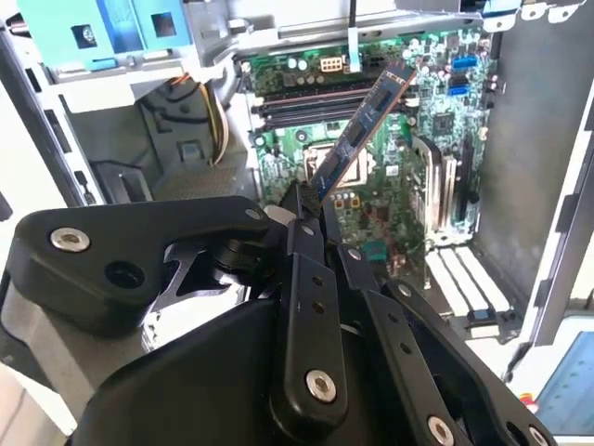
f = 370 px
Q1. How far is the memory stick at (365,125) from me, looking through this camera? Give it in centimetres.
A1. 14.4 cm

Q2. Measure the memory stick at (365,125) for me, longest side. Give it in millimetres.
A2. 58 mm

